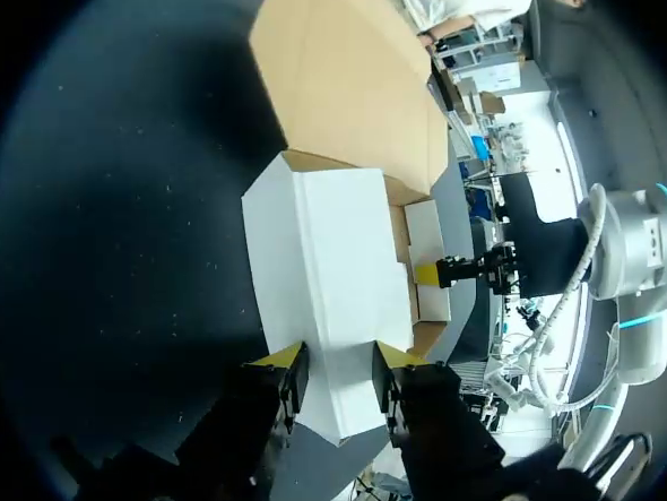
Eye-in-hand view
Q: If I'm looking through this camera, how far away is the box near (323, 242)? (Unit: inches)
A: 3.9
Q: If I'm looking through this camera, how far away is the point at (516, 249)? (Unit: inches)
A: 6.8
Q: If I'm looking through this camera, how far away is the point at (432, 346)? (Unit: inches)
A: 8.2
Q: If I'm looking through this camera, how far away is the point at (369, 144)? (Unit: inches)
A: 5.3
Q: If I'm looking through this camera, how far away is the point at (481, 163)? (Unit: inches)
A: 133.1
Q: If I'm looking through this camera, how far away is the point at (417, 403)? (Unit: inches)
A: 2.4
